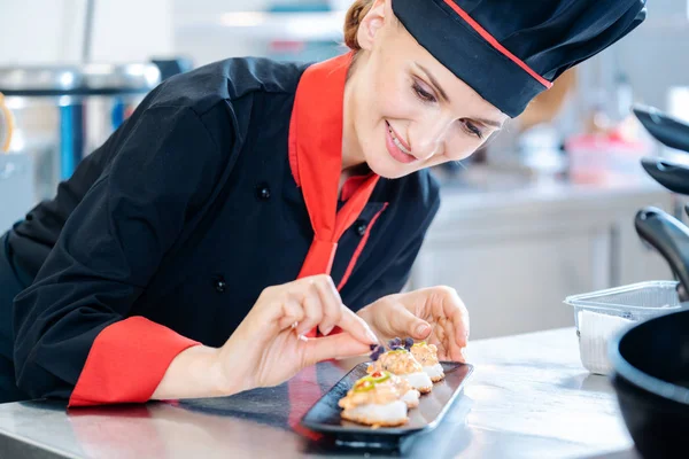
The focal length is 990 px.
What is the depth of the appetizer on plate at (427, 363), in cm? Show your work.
Opposite edges: (414, 342), (442, 378)
Actual span ≈ 5.9 cm
Span in the image = √((442 − 414)² + (378 − 342)²) = 46 px
Distance = focal length × actual span ÷ span in the image = 990 × 5.9 ÷ 46 = 127.0 cm
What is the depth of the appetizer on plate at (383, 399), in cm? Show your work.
Opposite edges: (338, 402), (418, 402)
Actual span ≈ 8.5 cm
Span in the image = 418 − 338 = 80 px
Distance = focal length × actual span ÷ span in the image = 990 × 8.5 ÷ 80 = 105.2 cm
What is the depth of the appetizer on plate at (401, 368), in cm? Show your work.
Opposite edges: (370, 356), (432, 382)
Actual span ≈ 8.2 cm
Span in the image = √((432 − 370)² + (382 − 356)²) = 67 px
Distance = focal length × actual span ÷ span in the image = 990 × 8.2 ÷ 67 = 121.2 cm
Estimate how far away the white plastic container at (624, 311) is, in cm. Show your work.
Opposite edges: (575, 326), (681, 305)
Actual span ≈ 14.2 cm
Span in the image = √((681 − 575)² + (326 − 305)²) = 108 px
Distance = focal length × actual span ÷ span in the image = 990 × 14.2 ÷ 108 = 130.2 cm
